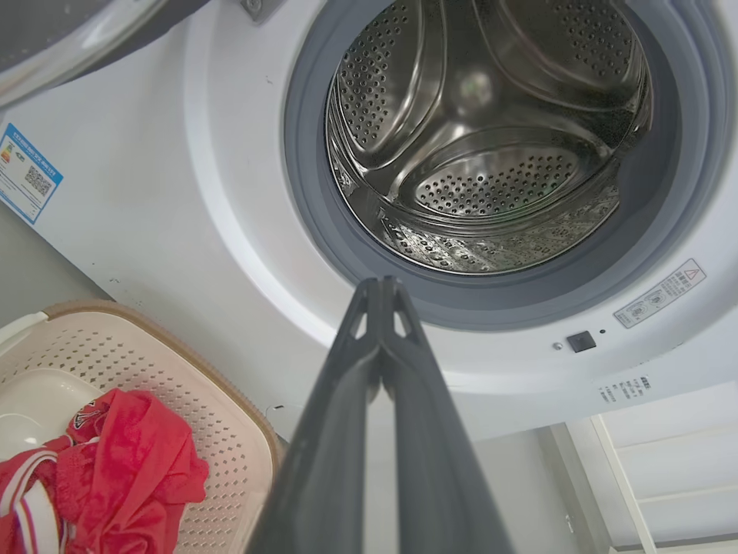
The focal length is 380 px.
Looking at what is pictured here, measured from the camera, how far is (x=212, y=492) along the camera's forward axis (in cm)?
46.7

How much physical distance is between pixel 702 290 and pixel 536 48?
1.423 ft

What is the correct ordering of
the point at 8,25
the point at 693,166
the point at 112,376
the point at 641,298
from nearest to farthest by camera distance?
the point at 8,25
the point at 693,166
the point at 641,298
the point at 112,376

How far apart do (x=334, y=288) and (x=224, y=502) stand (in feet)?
0.923

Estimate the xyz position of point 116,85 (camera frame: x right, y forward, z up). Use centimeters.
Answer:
(-21.0, 31.4, 16.0)

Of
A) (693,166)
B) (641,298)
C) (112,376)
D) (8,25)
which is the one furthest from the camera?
(112,376)

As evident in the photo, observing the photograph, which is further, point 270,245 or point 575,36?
point 575,36

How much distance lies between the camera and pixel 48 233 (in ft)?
1.479

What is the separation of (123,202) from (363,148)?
438mm

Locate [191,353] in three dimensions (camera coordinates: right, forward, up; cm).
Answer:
(-18.7, 40.8, -8.0)

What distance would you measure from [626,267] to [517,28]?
42.5cm

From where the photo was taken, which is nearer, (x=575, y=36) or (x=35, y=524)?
(x=35, y=524)

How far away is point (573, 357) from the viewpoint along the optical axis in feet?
1.283

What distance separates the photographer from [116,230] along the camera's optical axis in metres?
0.417

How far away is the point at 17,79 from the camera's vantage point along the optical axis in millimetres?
129

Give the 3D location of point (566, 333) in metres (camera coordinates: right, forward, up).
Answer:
(0.202, 0.379, -0.058)

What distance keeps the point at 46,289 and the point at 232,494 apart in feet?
1.085

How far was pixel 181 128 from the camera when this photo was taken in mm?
325

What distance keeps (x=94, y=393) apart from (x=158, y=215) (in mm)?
231

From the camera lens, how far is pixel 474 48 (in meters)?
0.568

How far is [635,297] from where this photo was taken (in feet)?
1.103

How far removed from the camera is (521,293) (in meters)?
0.392
